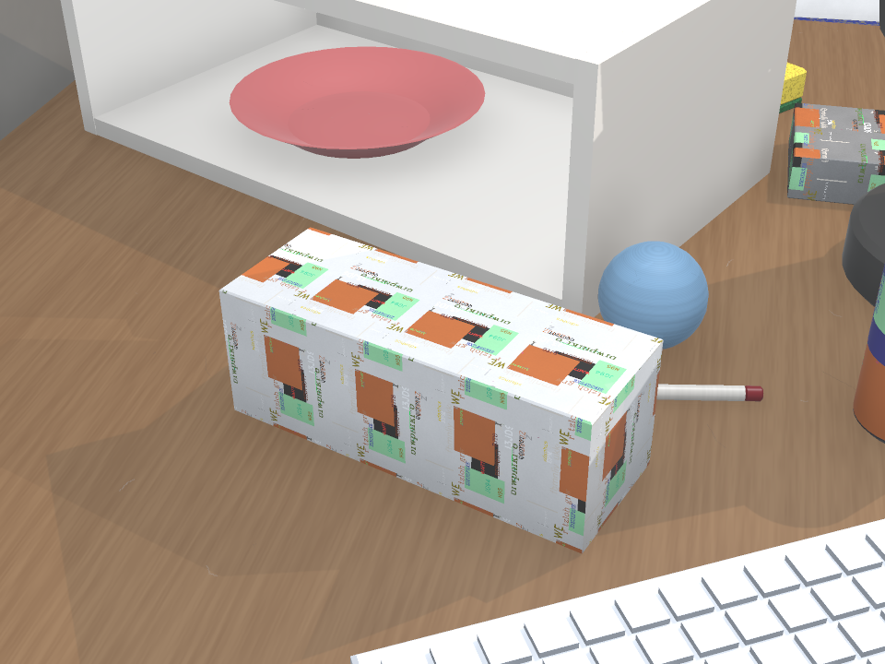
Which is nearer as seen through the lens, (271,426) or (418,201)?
(271,426)

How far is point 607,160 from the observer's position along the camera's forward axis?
0.623 meters

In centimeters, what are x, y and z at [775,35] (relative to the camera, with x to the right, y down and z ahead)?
(20.2, -18.0, 74.5)

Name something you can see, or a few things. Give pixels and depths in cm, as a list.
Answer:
- box (445, 382): 51.7 cm
- plate (357, 100): 88.1 cm

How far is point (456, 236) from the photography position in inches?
28.54

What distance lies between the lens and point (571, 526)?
1.701 feet

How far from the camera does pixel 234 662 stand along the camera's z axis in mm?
477

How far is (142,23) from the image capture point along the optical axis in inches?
34.41

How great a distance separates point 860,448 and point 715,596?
143 mm

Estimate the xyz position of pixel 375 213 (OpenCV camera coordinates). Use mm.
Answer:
(-41, -72, 749)

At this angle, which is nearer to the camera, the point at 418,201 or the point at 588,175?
the point at 588,175

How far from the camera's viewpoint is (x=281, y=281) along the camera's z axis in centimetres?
57.3

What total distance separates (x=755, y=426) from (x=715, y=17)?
22.9 centimetres

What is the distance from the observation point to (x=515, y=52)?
24.02 inches

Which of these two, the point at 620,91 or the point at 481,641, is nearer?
the point at 481,641

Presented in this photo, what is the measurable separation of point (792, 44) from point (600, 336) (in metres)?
0.573

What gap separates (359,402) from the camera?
0.554 metres

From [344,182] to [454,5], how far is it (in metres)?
0.167
